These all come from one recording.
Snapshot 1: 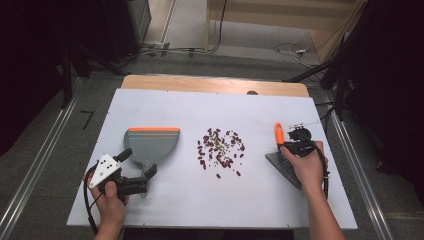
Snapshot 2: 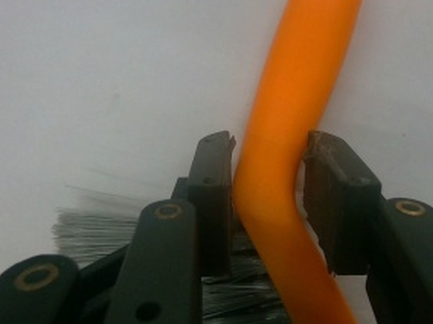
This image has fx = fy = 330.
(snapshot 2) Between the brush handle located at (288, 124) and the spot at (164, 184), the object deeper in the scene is the spot at (164, 184).
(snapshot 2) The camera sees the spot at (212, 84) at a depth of 12.6 cm.
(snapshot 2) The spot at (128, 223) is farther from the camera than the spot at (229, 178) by 3.9 cm.
